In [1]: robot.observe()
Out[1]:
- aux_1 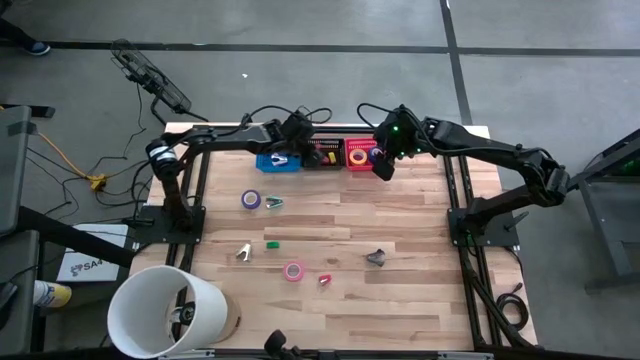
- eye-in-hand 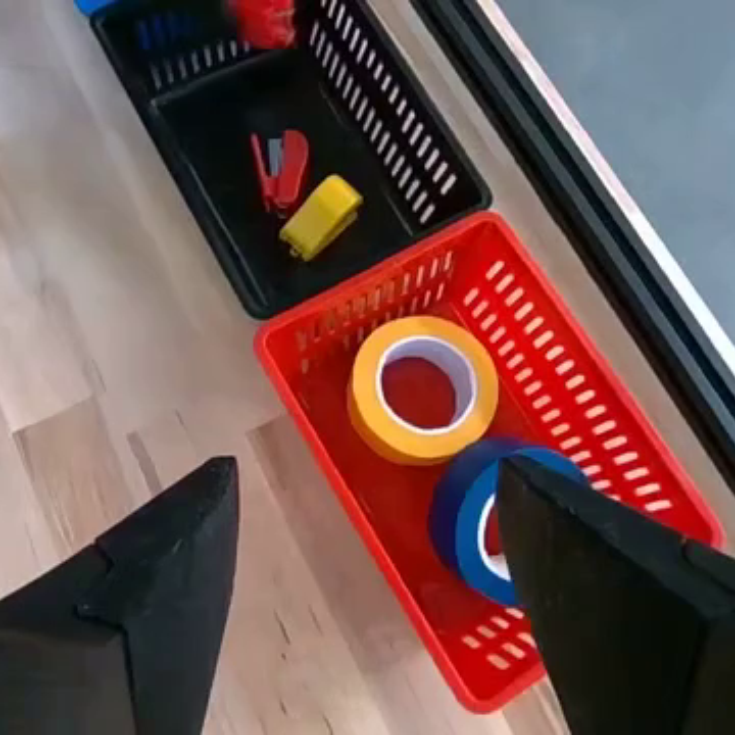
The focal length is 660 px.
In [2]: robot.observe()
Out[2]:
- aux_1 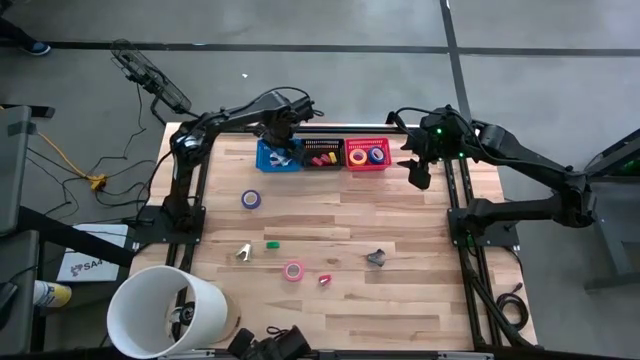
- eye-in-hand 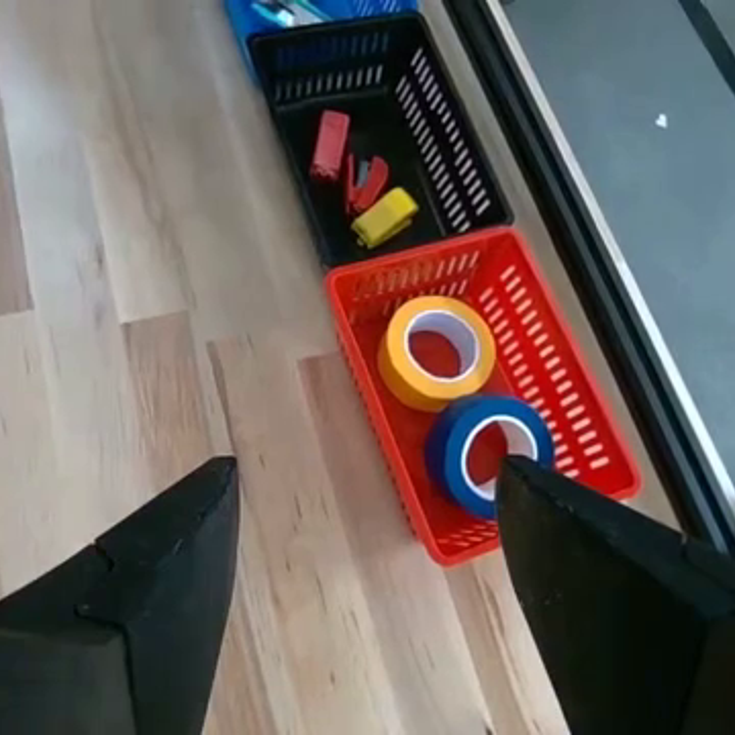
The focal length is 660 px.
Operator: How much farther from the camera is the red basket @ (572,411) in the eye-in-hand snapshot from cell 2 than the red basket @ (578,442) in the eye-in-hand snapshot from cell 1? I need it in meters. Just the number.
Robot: 0.068
